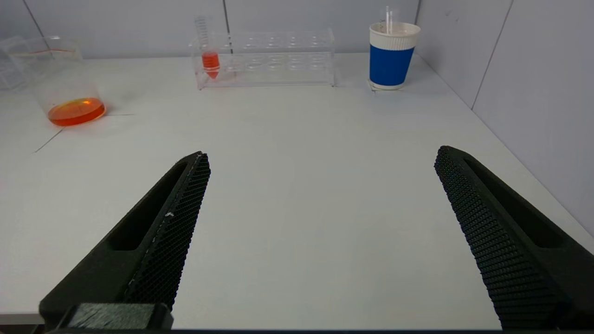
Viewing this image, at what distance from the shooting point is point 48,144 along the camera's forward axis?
39.7cm

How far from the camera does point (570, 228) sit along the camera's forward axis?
0.272 meters

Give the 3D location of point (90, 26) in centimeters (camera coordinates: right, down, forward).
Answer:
(-44.0, -30.4, 62.9)

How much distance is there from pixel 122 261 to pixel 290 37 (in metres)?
0.657

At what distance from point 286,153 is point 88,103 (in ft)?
1.005

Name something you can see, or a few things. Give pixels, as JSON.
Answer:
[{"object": "beaker", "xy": [65, 84]}]

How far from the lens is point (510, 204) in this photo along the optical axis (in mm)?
90

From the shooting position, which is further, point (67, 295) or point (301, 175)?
point (301, 175)

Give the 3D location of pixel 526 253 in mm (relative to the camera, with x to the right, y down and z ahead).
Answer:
(56, 20, 73)

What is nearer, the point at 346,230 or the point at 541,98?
the point at 346,230

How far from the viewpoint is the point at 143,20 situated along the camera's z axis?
62.4 cm

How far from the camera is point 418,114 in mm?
440

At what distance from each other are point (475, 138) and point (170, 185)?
0.399 m

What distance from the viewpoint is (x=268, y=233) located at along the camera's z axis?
27.5cm

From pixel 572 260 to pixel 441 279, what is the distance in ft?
0.598

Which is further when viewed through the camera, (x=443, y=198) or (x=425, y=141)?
(x=425, y=141)

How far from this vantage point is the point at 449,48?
0.509 m

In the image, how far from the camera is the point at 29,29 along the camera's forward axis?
0.630 metres
